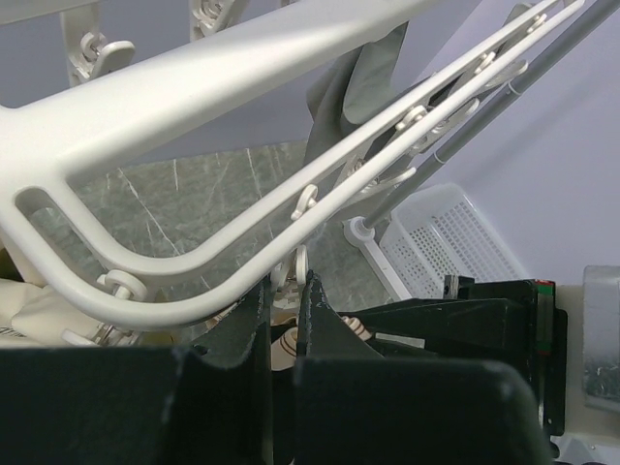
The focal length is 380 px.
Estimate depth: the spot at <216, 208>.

643 mm

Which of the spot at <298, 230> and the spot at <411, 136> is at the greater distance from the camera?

The spot at <411, 136>

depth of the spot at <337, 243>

729 mm

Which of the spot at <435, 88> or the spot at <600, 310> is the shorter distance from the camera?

The spot at <600, 310>

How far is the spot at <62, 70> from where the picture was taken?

443 mm

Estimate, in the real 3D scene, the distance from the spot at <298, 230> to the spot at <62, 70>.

475 mm

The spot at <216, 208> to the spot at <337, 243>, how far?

237 mm

